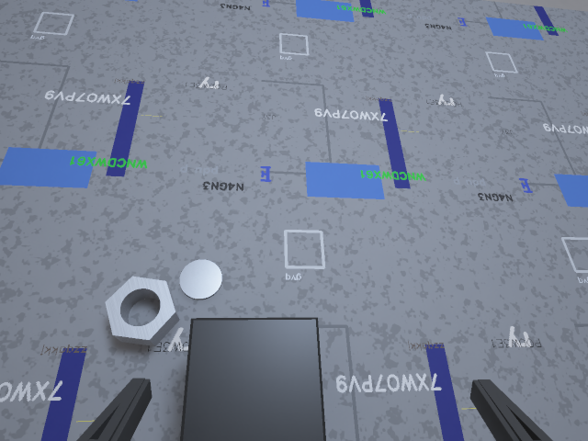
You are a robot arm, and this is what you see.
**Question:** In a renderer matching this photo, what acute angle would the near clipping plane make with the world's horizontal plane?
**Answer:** 30°

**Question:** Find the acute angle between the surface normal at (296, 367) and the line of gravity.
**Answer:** 0°

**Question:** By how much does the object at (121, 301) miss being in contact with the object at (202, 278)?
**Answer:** 0.2 inches

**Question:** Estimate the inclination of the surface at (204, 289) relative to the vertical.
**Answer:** 90°

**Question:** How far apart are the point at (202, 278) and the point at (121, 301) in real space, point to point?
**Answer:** 1.8 inches

